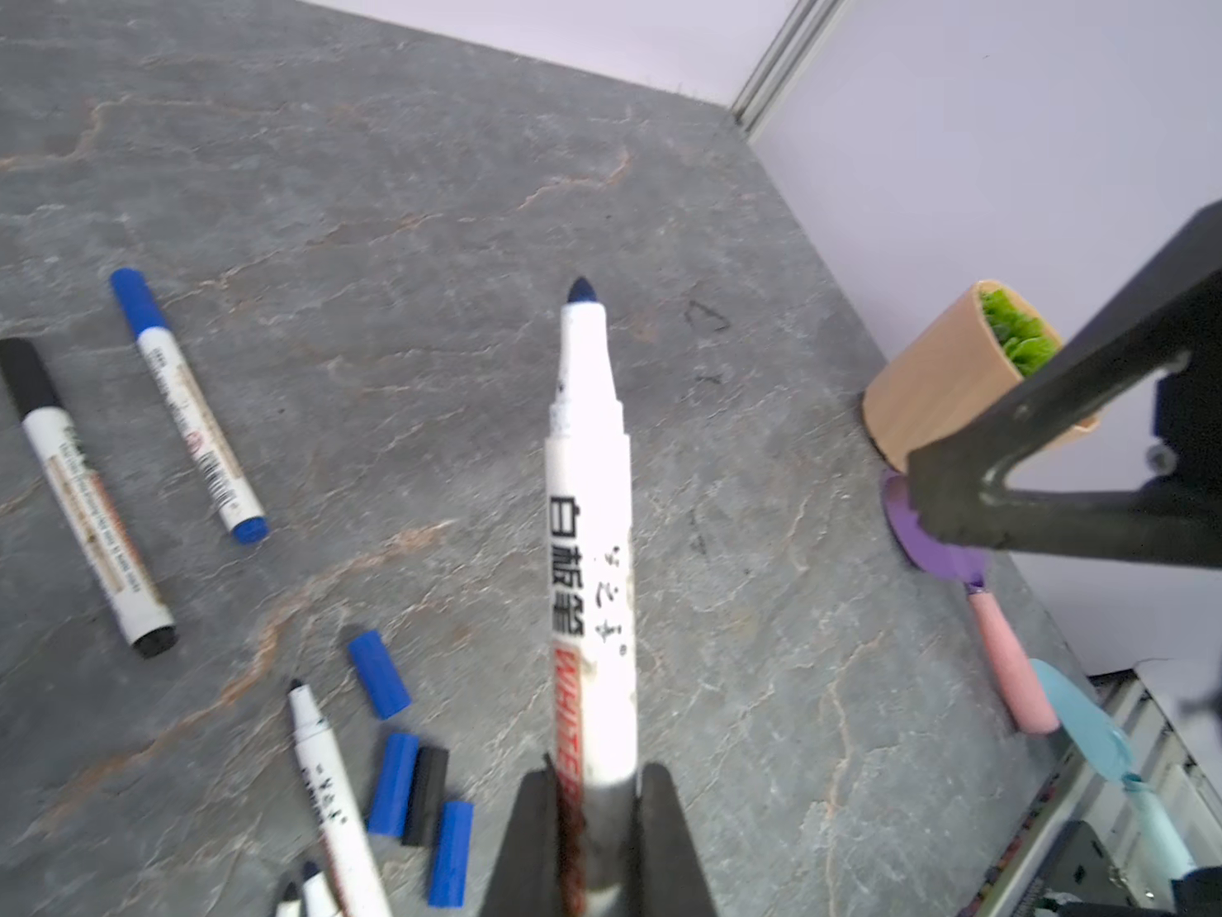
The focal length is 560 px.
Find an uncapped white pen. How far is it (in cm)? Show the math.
Location: (590, 600)
Endpoints: (551, 636), (635, 634)
Size in the image = √((635 - 551)² + (636 - 634)²) = 84 px
True size ≈ 1.3 cm
Distance from the camera = focal length × true size / size in the image = 560 × 1.3 / 84 = 8.7 cm
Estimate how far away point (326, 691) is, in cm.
23.4
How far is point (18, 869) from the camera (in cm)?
17.6
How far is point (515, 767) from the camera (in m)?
0.254
